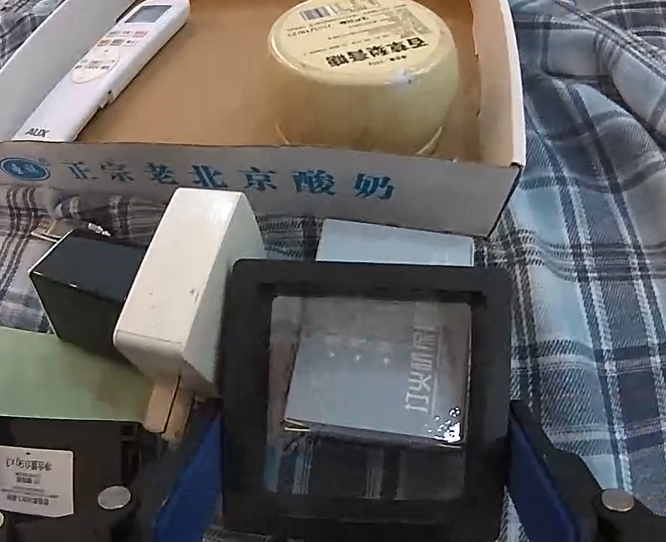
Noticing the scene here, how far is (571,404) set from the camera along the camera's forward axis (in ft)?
0.406

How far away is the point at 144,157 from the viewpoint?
0.483 ft

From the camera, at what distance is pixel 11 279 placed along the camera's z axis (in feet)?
0.535

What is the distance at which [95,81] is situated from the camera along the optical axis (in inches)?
7.78

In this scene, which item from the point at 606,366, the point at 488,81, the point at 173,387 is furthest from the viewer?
the point at 488,81

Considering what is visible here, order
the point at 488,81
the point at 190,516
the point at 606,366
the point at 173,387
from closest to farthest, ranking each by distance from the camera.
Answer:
the point at 190,516, the point at 173,387, the point at 606,366, the point at 488,81

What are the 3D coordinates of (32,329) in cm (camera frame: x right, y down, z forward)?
(-11.6, 2.1, 15.0)

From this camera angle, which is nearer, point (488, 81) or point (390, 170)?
point (390, 170)

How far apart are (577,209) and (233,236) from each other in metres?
0.130

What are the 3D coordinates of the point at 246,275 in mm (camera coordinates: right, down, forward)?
(-21, 1, 113)

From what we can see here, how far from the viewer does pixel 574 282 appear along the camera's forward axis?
14.9 centimetres

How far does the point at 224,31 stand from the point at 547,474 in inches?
10.04

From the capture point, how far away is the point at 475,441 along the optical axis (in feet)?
0.330

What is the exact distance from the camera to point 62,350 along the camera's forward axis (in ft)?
0.457

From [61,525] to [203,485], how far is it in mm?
34

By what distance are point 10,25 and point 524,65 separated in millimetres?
380

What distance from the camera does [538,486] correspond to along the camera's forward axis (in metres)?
0.080

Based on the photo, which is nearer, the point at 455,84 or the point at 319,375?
the point at 319,375

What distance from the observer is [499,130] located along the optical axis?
5.81 inches

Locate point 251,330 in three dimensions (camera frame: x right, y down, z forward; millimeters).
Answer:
(-20, 14, 112)

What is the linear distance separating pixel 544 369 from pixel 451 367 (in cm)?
4.1

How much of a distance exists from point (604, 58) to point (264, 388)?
20.9 cm

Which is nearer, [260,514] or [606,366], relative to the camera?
[260,514]
